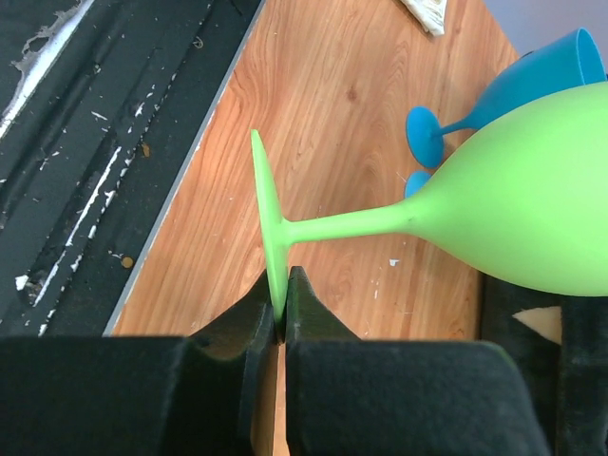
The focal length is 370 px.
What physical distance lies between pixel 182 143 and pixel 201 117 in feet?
0.086

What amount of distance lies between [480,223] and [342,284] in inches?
8.62

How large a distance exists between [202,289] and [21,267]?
0.103 m

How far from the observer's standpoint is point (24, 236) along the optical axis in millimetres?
196

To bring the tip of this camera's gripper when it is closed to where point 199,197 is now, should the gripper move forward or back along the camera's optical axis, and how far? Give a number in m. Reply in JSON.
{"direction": "forward", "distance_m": 0.111}

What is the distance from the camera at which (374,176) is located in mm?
376

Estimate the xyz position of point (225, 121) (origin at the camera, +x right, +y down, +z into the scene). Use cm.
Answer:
(-5.7, -7.9, 27.9)

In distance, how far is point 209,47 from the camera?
0.282 metres

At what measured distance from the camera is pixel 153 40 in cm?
25.1

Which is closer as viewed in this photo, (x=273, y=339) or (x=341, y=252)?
(x=273, y=339)

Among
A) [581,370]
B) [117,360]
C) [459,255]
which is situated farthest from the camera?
[581,370]

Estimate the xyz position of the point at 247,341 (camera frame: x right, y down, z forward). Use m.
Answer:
(-0.011, 0.023, 0.074)

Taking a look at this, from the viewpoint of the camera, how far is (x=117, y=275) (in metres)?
0.226

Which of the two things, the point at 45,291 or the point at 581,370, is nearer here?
the point at 45,291

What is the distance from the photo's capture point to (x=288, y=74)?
0.322 meters

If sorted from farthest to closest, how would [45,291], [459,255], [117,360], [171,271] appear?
[171,271] → [45,291] → [459,255] → [117,360]

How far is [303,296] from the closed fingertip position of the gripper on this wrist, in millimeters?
44

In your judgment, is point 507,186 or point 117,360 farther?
point 507,186

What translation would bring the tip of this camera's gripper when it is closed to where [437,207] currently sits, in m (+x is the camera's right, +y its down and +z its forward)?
(0.054, -0.026, -0.021)

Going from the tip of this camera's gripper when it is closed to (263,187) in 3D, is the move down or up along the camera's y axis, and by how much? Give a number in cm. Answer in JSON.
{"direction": "up", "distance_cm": 3.0}

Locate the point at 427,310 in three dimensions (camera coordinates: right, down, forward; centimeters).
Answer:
(13.8, 9.3, 40.6)

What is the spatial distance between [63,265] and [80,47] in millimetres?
132

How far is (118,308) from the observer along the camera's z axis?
0.728 ft

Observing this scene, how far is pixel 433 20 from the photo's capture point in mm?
455

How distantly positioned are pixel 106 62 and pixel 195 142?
0.072 metres

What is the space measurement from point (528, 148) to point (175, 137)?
0.216 meters

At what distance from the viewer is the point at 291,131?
316 mm
